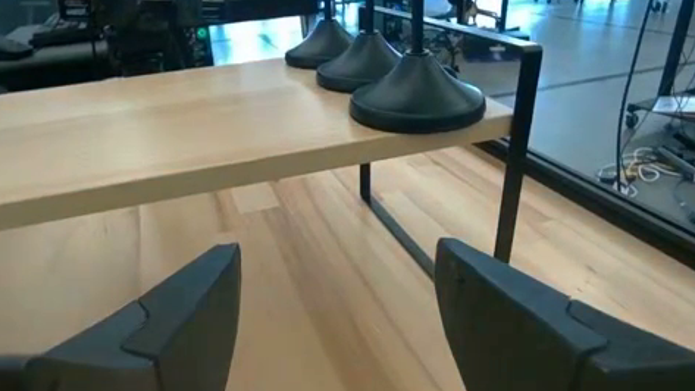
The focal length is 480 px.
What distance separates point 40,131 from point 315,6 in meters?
0.904

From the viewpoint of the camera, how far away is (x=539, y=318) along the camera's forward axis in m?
0.073

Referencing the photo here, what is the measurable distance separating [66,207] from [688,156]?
2810mm

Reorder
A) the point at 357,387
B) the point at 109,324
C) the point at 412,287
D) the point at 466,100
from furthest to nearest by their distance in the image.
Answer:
the point at 412,287 > the point at 357,387 > the point at 466,100 > the point at 109,324

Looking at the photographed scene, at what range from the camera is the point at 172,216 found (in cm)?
45.2

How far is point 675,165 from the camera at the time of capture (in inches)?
92.71

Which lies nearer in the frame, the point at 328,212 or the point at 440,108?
the point at 440,108

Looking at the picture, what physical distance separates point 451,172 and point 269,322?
28.1cm

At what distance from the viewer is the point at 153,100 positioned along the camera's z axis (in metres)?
0.287

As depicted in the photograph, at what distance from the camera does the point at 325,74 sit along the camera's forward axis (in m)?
0.302

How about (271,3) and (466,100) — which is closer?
(466,100)

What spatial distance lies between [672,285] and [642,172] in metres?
2.281

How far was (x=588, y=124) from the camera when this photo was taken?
2.886 meters

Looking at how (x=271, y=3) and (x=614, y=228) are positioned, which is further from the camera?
(x=271, y=3)

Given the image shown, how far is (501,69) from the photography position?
3677 millimetres

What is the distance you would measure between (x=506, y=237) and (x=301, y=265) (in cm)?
16.3

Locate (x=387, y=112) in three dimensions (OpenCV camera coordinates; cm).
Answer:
(1.9, -4.1, 23.5)

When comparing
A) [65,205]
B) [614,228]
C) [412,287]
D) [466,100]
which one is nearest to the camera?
[65,205]

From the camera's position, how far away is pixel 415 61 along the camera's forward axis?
0.845 ft

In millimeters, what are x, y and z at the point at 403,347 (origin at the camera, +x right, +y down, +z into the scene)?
(34, 95, 307)

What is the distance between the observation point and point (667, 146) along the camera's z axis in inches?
99.70

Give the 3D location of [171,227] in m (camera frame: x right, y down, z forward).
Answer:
(-0.167, 0.030, 0.436)

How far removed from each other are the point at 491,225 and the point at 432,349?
15.9 centimetres
